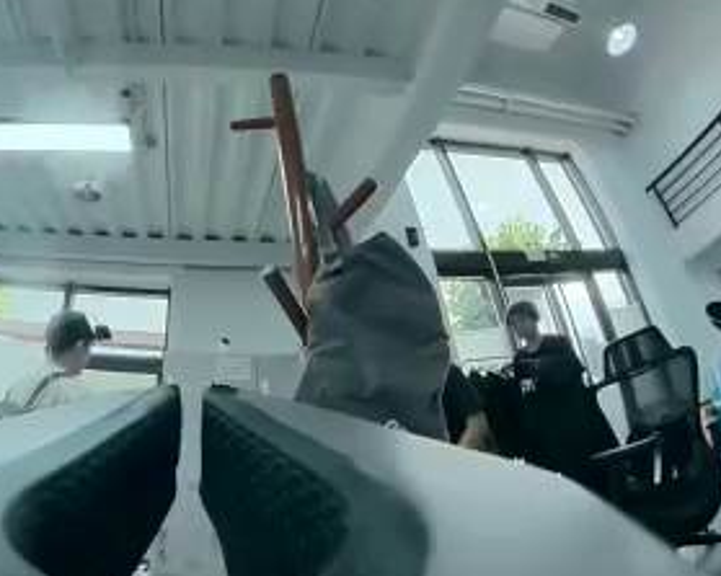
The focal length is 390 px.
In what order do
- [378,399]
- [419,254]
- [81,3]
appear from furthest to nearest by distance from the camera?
[419,254], [81,3], [378,399]

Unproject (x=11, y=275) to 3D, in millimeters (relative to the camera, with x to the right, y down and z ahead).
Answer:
(-2922, 65, 2502)

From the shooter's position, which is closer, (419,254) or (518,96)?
(419,254)

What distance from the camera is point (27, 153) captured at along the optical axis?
67.24 inches

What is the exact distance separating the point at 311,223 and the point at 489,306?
4201 mm

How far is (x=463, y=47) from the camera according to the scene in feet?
5.26

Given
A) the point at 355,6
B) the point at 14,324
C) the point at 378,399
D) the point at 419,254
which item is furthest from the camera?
the point at 419,254

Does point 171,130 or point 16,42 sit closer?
point 16,42

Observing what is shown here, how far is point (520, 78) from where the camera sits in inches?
193.71

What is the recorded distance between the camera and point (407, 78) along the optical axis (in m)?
1.82

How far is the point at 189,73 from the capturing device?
1419 mm

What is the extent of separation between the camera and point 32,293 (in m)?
2.63

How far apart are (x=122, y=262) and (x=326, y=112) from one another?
2.05m

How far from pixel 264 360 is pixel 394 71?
6.335 ft

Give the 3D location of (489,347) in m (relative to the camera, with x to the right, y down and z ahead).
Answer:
(1.261, 0.589, 4.159)

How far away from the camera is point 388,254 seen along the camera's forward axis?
1.250 feet

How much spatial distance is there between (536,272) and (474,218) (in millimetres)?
934

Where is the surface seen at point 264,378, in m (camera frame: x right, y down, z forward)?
(-0.590, 0.606, 2.587)

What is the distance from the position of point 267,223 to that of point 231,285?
0.60 metres

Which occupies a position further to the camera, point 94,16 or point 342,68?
point 342,68

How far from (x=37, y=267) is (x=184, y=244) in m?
1.33

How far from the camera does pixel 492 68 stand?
4680mm

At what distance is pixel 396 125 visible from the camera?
6.504 ft
